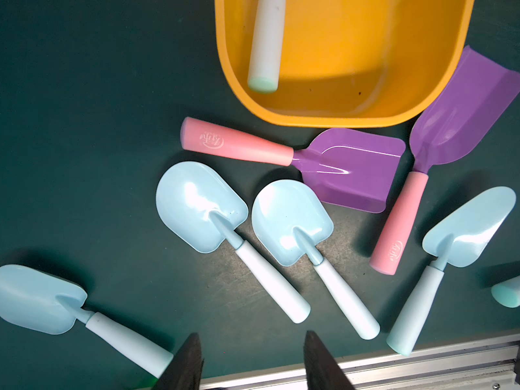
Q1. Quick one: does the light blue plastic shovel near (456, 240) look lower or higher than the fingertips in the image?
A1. The light blue plastic shovel near (456, 240) is higher in the image.

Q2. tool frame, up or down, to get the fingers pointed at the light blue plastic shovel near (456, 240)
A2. It's down.

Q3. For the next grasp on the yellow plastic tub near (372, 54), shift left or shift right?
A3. For the yellow plastic tub, it's right.

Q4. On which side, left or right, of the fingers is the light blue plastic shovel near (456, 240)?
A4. Going by the photo, right.

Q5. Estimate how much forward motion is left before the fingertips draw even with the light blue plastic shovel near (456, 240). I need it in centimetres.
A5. It's 14.3 centimeters.

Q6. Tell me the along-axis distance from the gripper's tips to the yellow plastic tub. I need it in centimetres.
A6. Around 17.4 centimeters to go.

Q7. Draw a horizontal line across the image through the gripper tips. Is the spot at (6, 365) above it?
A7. No.

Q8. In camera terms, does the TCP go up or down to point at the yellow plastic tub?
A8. Nudge it up.

